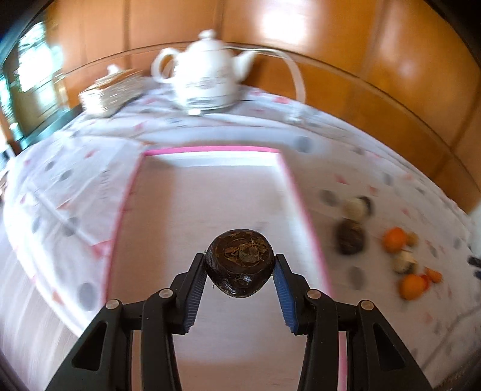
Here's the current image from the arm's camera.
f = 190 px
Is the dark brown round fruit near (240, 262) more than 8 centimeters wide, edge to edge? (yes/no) no
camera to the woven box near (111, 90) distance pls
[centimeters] 32 centimeters, roughly.
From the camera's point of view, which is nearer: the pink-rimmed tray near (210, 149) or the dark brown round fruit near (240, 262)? The nearer one is the dark brown round fruit.
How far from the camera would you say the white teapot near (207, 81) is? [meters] That's 0.30 meters.
